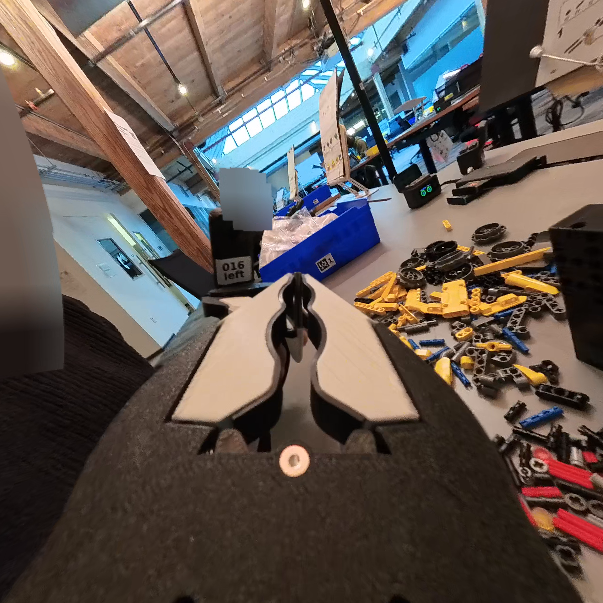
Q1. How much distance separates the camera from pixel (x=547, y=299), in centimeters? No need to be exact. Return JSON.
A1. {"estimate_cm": 22}

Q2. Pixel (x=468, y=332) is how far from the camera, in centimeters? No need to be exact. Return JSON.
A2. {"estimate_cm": 23}

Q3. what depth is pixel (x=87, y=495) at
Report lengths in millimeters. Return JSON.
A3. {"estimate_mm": 50}

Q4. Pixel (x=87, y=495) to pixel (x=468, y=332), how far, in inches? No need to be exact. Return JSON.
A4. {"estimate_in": 11}

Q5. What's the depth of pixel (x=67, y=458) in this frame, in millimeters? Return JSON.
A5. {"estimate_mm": 191}

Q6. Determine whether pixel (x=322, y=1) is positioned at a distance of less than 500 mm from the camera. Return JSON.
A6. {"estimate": false}

